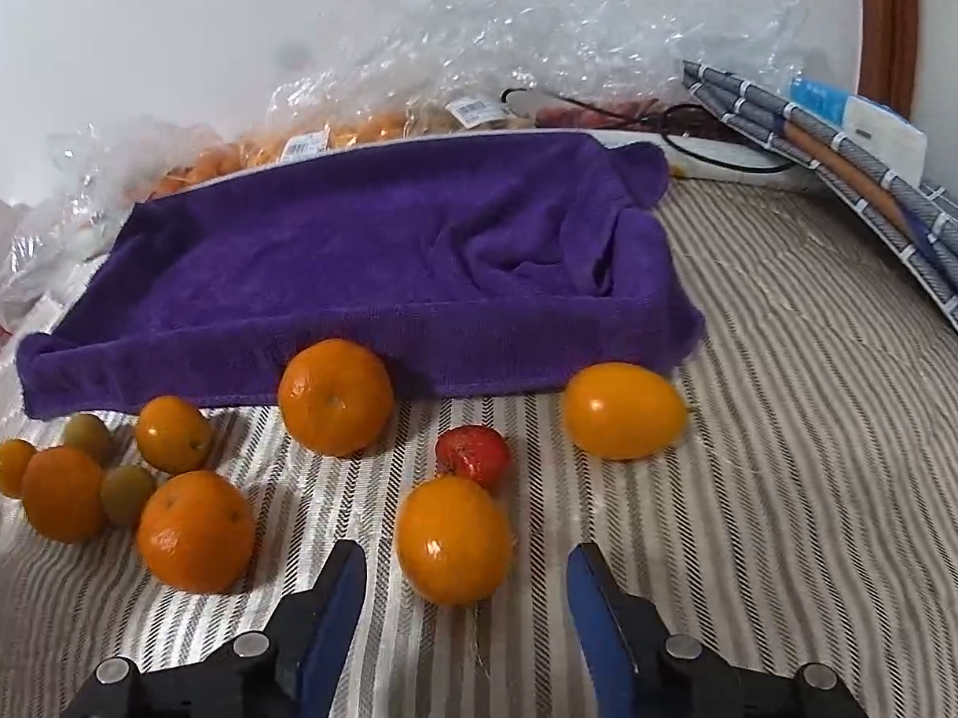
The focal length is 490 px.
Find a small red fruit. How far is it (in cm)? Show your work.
Pixel: (470, 450)
Opposite edges: (437, 439), (509, 466)
Size in the image = sqrt((509 - 437)^2 + (466 - 439)^2) = 77 px
True size: about 2.3 cm
Depth = focal length * true size / size in the image = 490 * 2.3 / 77 = 14.6 cm
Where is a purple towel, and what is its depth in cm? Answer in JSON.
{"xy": [504, 262], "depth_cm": 22.4}
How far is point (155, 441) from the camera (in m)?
0.162
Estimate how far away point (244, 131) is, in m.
0.416
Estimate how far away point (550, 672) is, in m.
0.117
